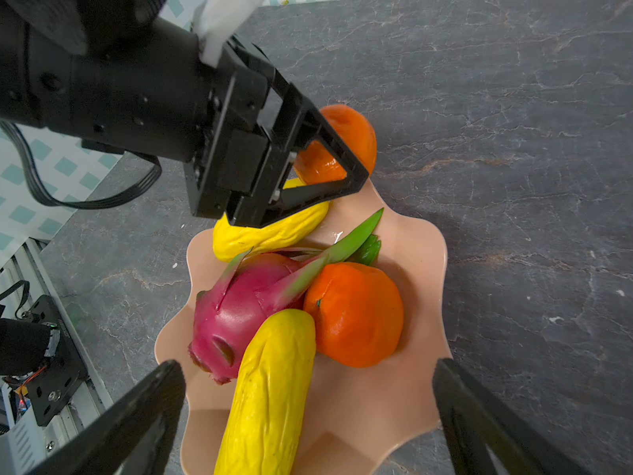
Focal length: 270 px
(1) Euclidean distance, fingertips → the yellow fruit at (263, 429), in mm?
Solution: 80 mm
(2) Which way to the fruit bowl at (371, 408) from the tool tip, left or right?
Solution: right
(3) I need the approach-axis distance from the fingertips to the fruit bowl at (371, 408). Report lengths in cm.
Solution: 5.3 cm
